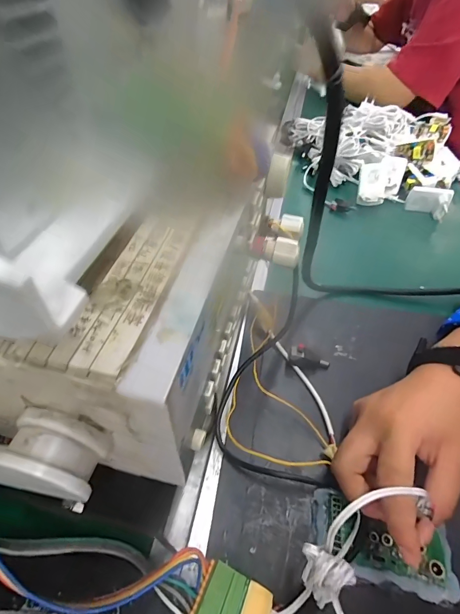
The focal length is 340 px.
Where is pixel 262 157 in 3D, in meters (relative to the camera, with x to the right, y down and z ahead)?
(0.016, -0.072, 0.161)

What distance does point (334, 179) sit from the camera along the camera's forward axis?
0.570 meters

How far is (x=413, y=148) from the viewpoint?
0.537 meters

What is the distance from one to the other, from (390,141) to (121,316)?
638mm

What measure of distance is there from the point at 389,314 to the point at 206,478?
26.3cm

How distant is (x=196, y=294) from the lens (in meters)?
0.125

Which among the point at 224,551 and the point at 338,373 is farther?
the point at 338,373

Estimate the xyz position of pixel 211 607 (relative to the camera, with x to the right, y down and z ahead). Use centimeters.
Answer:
(-1.1, 17.2, 19.2)

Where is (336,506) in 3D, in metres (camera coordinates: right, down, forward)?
(0.076, 0.143, 0.239)

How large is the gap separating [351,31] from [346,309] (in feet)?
3.327

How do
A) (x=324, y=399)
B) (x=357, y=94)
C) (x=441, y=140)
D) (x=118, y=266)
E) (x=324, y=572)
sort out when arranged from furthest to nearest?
(x=357, y=94) > (x=441, y=140) > (x=324, y=399) > (x=324, y=572) > (x=118, y=266)

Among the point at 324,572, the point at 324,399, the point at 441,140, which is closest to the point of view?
the point at 324,572

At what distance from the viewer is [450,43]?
71.1 centimetres

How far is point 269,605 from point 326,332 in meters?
0.232

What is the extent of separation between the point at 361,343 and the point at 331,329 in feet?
0.107

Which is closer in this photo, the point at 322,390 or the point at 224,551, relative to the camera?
the point at 224,551

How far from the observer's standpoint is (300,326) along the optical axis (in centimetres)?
35.8

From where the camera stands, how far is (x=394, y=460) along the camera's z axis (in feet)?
0.679

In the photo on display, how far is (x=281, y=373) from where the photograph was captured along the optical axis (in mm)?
324

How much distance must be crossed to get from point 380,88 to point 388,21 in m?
0.422

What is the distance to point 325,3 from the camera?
970 mm

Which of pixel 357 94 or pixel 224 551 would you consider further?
pixel 357 94

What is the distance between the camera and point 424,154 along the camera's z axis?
537 millimetres
